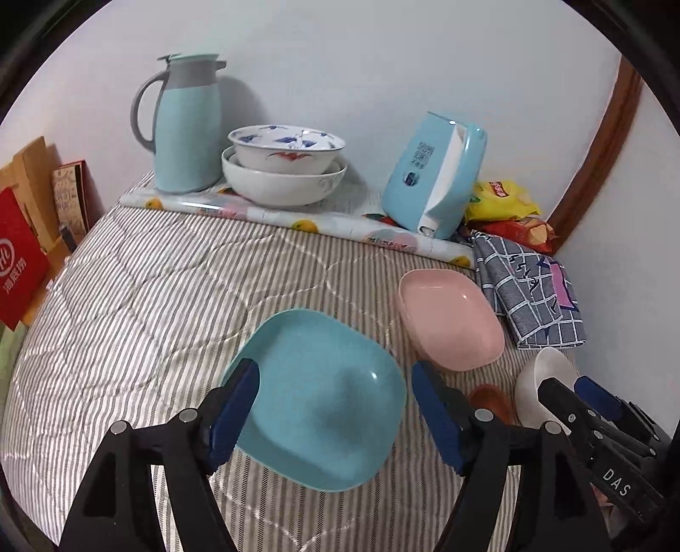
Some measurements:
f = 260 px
I'd like the distance from the camera to the spot at (473, 100). Reply in plain English.
Around 13.5 inches.

How far is the spot at (185, 237) from me, looking through this camera? Reply in plain English.
About 12.3 inches from the camera.

If you measured from the camera, would the spot at (406, 415) or the spot at (503, 154) be closer? Reply in plain English.
The spot at (406, 415), it seems.

